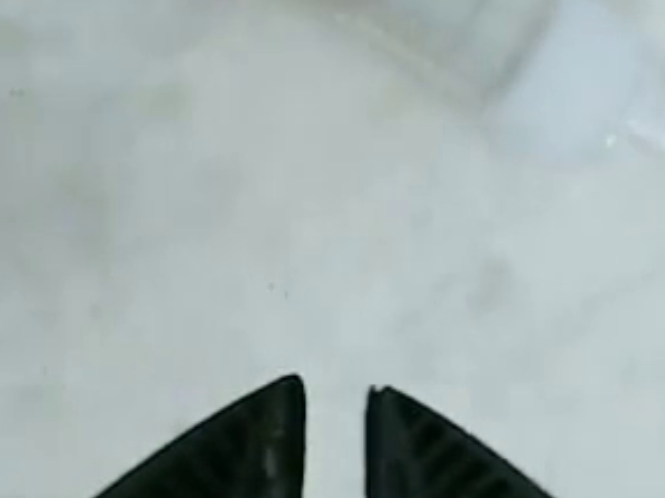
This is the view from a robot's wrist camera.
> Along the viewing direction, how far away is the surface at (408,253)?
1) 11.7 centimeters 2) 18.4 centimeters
2
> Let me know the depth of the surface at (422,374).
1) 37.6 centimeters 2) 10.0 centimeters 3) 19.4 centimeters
3
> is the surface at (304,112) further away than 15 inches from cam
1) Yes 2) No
2
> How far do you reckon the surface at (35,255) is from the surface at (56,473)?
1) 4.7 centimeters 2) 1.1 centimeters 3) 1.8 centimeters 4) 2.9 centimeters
1
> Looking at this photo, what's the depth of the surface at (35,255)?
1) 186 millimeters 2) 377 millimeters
1
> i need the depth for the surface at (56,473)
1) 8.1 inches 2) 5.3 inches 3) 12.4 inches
1
